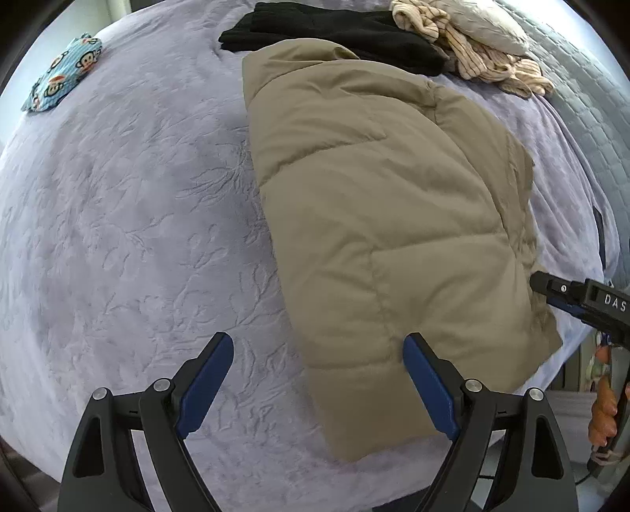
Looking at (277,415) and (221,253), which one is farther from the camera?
(221,253)

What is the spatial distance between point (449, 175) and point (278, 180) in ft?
0.362

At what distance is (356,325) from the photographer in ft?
0.385

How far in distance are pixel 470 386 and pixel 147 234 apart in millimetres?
264

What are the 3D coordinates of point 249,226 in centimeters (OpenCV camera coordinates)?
(-6.0, -3.8, 21.1)

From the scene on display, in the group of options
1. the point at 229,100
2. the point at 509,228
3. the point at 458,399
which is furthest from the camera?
the point at 229,100

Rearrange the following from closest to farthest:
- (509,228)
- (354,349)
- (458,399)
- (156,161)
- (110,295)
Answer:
(458,399) → (354,349) → (509,228) → (110,295) → (156,161)

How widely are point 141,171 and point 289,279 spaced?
0.233 metres

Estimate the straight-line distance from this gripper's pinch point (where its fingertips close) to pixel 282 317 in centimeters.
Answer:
6.9

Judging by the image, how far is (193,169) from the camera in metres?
0.219

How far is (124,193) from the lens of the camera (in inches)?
7.88

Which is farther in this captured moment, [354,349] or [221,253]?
[221,253]

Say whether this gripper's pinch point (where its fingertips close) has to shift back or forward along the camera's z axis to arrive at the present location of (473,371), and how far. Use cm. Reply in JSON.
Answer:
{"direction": "back", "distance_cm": 2.0}

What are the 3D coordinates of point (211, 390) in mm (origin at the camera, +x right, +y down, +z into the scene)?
(-42, 49, 81)

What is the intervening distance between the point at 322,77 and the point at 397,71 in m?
0.073

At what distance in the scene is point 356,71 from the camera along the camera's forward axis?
5.66 inches

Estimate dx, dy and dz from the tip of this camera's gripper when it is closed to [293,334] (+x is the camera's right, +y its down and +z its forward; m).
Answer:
(-0.019, 0.020, 0.060)

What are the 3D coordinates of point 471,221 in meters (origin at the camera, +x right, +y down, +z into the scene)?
(0.096, -0.029, 0.126)

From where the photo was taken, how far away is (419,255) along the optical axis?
11.9 cm

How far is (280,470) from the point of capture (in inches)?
6.01

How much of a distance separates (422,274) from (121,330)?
24.7 centimetres

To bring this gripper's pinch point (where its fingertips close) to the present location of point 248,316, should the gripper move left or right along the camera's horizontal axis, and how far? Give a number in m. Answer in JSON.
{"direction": "left", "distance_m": 0.055}

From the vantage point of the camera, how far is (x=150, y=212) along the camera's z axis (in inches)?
7.85

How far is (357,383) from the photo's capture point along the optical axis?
114mm

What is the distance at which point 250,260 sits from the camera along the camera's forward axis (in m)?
0.202

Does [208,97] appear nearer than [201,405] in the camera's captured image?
No

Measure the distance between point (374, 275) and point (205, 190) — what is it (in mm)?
187
